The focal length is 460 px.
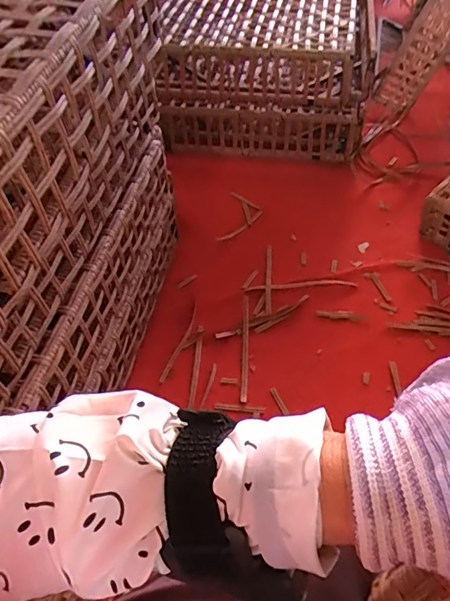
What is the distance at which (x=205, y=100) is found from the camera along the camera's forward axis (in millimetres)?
1308

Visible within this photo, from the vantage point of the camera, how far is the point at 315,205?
1260 mm

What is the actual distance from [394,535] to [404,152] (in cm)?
144.3

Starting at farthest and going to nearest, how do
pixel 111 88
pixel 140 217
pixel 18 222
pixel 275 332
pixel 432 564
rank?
pixel 275 332 > pixel 140 217 > pixel 111 88 > pixel 18 222 > pixel 432 564

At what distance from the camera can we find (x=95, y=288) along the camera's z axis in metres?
0.708

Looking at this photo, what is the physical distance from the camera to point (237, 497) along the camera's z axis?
0.539 ft

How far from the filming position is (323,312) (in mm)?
1009

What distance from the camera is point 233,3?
1.337m

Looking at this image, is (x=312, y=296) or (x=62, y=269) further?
(x=312, y=296)

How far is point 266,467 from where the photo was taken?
165 millimetres

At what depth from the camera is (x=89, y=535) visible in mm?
172

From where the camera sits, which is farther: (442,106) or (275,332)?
(442,106)

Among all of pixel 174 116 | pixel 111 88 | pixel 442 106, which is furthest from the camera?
pixel 442 106

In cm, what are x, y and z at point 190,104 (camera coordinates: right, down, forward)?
(-10.0, -58.3, 139.5)

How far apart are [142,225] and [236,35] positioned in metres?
0.725

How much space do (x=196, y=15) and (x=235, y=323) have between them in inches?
37.28

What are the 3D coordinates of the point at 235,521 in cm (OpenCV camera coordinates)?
(0.4, 8.0, 16.5)

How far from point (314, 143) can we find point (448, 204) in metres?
0.445

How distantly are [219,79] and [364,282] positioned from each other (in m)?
0.712

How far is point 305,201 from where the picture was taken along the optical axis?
1.269 meters

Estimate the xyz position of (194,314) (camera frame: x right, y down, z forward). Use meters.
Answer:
(-0.066, 0.030, 0.999)

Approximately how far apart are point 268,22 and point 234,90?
0.639ft

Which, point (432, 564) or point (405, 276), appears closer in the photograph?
point (432, 564)
